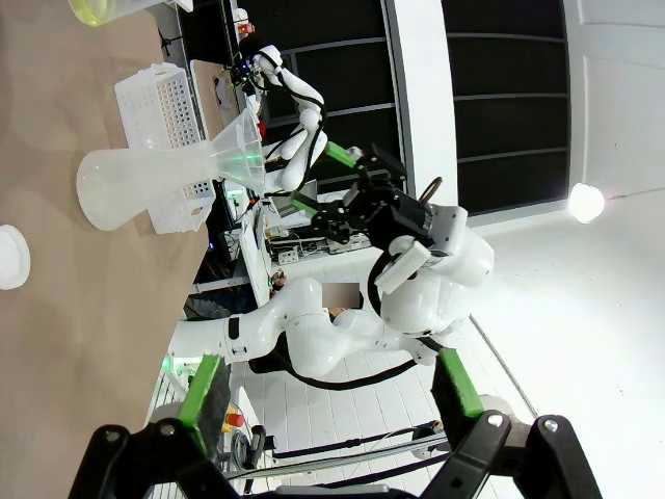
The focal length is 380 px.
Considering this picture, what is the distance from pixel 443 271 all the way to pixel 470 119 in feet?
15.408

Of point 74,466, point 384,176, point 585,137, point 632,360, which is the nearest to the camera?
point 74,466

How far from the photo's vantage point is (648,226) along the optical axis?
3.655 m

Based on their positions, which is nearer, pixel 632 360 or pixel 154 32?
pixel 154 32

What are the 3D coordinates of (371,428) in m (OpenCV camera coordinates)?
(0.320, 1.349, 2.727)

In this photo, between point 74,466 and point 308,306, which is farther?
point 308,306

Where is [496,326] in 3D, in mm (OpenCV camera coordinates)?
(1632, 695, 3425)

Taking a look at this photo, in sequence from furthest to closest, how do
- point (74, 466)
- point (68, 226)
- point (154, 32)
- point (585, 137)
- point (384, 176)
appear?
point (585, 137) → point (154, 32) → point (384, 176) → point (68, 226) → point (74, 466)

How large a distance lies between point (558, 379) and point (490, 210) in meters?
3.177

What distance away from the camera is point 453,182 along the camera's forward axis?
484.8 cm

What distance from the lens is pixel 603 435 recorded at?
2060 millimetres

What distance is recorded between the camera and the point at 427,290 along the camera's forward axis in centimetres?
58.7

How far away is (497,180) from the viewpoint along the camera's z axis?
198.61 inches

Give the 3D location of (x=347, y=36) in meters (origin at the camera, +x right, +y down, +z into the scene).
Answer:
(0.206, -2.661, 4.032)

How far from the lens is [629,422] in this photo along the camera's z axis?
2042mm

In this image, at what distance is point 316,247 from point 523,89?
3671 mm

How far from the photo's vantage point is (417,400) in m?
2.890

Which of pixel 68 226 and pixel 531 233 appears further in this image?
pixel 531 233

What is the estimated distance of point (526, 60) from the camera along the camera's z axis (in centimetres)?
414.8

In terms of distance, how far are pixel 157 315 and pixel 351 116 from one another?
175.56 inches

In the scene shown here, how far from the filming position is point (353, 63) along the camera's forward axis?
422.2 cm

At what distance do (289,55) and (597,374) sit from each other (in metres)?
4.697

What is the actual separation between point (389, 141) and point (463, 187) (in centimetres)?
126.8
